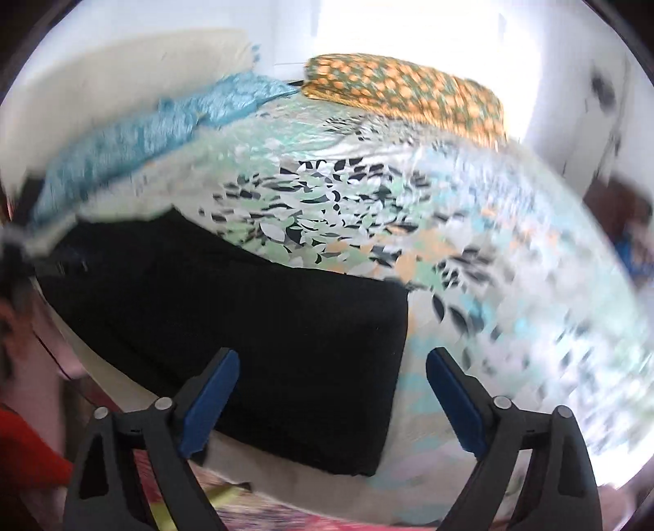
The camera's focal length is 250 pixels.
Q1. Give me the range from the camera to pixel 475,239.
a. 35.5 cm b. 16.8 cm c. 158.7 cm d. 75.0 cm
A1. a

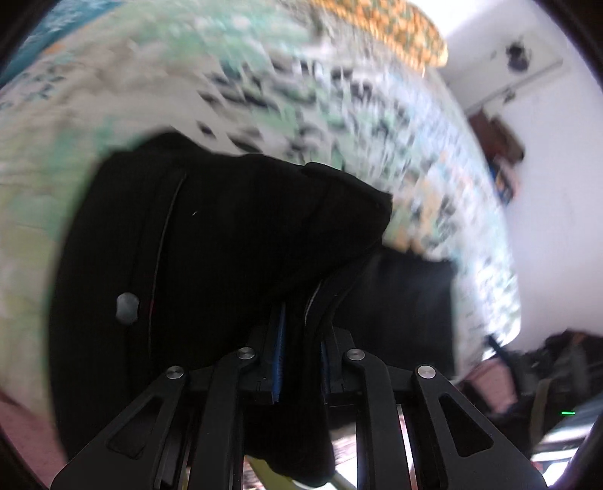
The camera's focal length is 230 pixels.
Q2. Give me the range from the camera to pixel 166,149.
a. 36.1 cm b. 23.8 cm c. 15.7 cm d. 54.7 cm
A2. c

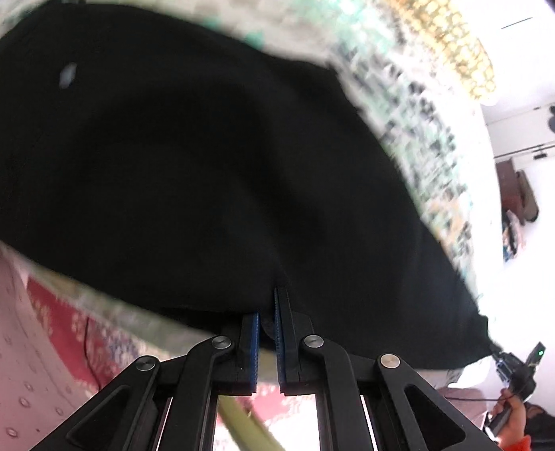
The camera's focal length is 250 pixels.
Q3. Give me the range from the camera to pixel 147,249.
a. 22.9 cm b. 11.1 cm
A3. b

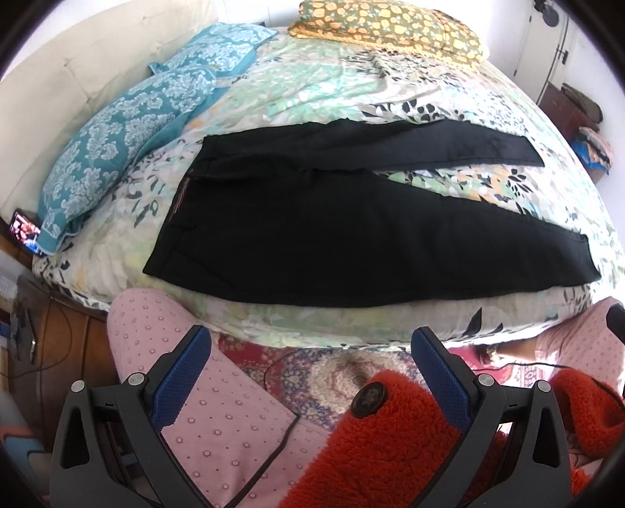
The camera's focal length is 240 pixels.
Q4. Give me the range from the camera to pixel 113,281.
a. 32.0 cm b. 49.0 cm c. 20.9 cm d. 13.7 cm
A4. a

